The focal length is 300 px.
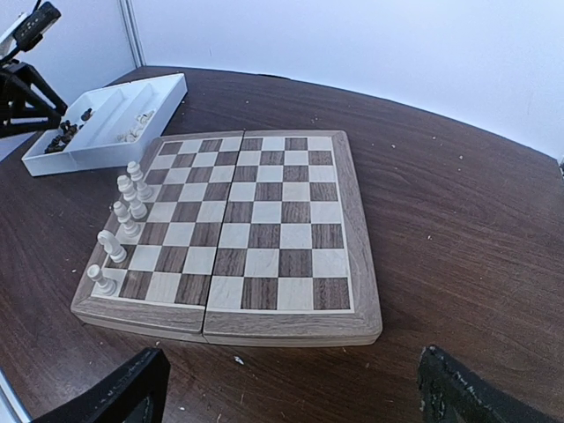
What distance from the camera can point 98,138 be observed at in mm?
480

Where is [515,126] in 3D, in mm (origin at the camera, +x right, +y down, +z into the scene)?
(452, -162, 453)

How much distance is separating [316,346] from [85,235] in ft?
1.008

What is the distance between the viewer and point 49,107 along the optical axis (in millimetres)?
239

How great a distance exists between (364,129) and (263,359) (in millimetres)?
373

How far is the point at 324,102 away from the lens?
52.7cm

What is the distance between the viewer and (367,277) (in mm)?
250

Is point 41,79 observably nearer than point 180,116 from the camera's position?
Yes

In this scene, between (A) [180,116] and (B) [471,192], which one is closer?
(B) [471,192]

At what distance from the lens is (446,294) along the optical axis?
0.840 ft

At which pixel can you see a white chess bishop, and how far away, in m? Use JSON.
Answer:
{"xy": [124, 216], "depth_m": 0.271}

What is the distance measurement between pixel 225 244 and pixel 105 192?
0.232 m

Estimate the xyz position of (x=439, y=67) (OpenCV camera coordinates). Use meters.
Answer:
(0.287, -0.266, 0.469)

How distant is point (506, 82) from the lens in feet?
1.360

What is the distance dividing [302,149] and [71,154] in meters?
0.367

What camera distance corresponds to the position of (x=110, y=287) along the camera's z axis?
0.780ft

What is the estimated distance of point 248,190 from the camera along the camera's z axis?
12.94 inches

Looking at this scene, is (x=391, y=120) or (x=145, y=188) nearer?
(x=145, y=188)

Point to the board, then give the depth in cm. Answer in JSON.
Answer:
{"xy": [264, 220], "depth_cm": 29.7}
